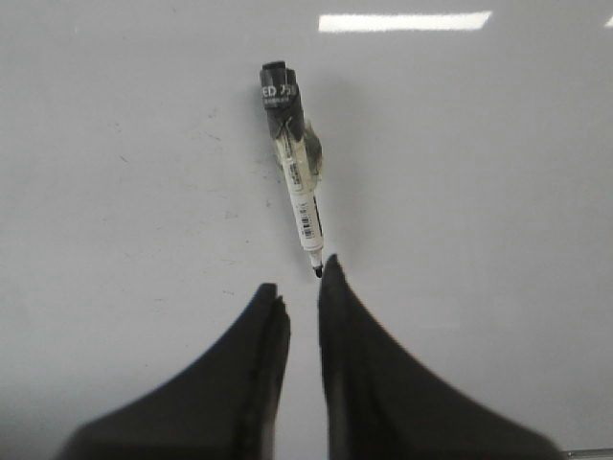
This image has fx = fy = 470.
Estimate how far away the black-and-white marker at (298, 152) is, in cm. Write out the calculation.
True span ≈ 11.0 cm
Edges: (274, 61), (323, 242)
Apparent span = sqrt((323 - 274)^2 + (242 - 61)^2) = 188 px
Distance = focal length * true span / apparent span = 470 * 11.0 / 188 = 27.5 cm
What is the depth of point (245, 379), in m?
0.07
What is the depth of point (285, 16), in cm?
26.5
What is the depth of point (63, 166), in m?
0.29
